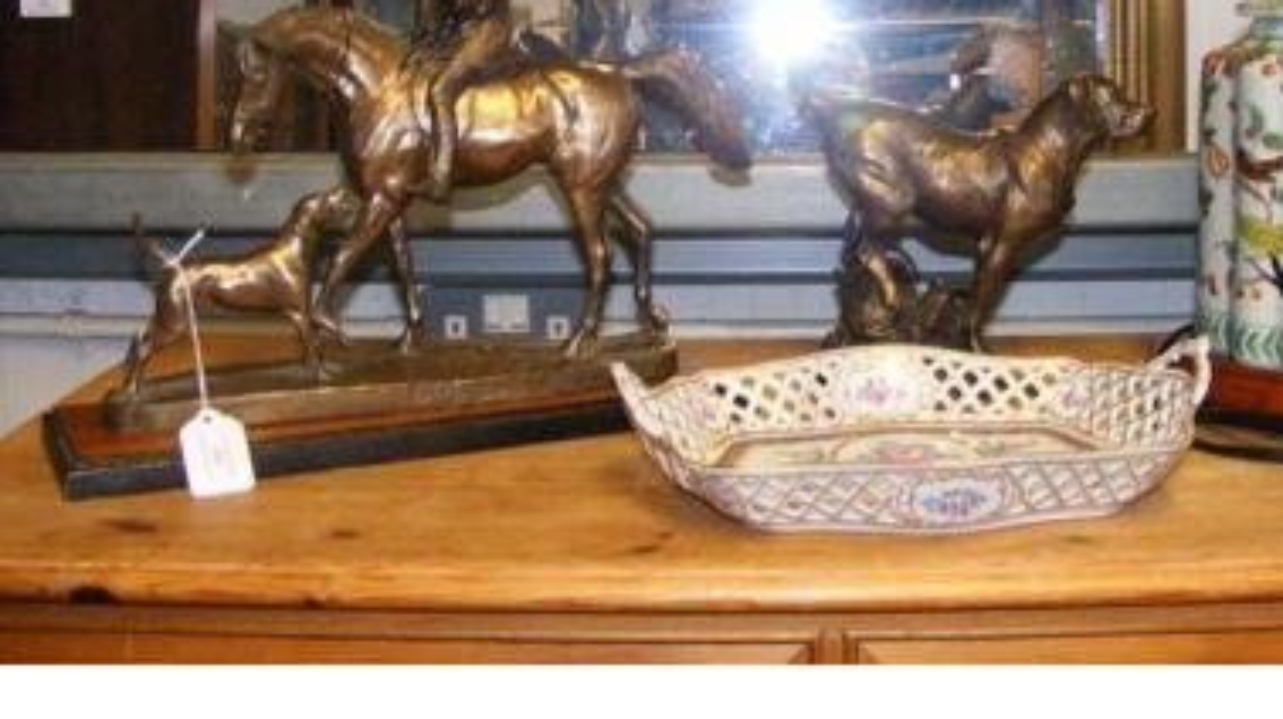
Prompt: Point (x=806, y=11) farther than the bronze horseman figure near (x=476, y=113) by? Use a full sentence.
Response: How much farther point (x=806, y=11) is than the bronze horseman figure near (x=476, y=113) from the camera: 27 centimeters.

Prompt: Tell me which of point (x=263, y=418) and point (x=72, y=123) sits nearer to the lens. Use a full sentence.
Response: Measured from the camera, the closer of point (x=263, y=418) and point (x=72, y=123) is point (x=263, y=418).

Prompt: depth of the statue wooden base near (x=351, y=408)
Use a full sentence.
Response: The camera depth at the statue wooden base near (x=351, y=408) is 128 centimeters.

